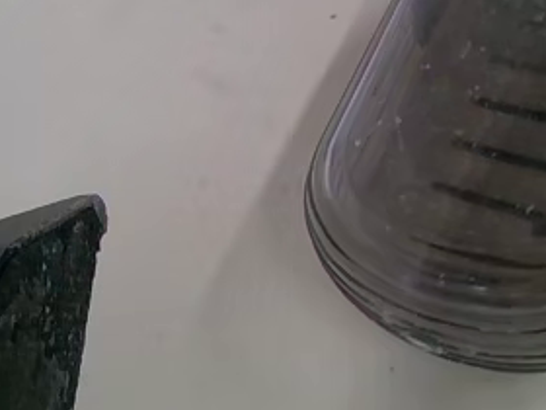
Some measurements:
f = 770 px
> From the camera, how far is point (x=55, y=289), in inches? A rough figure will do. Spell it out.
three inches
> Find the depth of point (x=297, y=125). Give it in inches. A rough figure will do. Spell it out.
eight inches
> Which of point (x=470, y=313) or point (x=127, y=20) is the shorter distance from the camera?
point (x=470, y=313)
> Let me know the depth of point (x=80, y=254). Give it in inches. A rough figure will do. Spell it out.
four inches
> What's the distance from my viewpoint to point (x=234, y=276), in inches? A rough figure will do. Spell it out.
seven inches
> is point (x=535, y=395) further away than 9.5 inches from cam
no
> If you stretched a string from point (x=535, y=395) straight to point (x=80, y=254), how long would it be, in inches? A rough figure will do. Spell it out.
four inches
